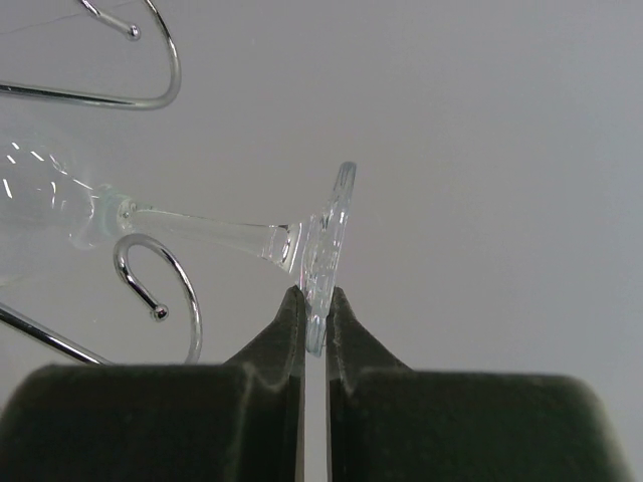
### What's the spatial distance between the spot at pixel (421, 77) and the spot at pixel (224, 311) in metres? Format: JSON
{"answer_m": 0.251}

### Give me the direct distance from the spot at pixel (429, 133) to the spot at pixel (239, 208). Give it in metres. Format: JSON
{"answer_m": 0.161}

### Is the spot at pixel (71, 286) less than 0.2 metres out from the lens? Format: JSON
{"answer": false}

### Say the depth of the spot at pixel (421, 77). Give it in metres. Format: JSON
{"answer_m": 0.284}

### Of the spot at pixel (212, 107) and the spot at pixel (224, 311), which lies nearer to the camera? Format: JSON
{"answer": "spot at pixel (212, 107)"}

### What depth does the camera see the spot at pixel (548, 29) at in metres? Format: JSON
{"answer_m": 0.266}

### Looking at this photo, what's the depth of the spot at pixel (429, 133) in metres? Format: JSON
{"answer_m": 0.294}

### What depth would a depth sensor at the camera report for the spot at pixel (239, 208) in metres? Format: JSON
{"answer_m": 0.326}

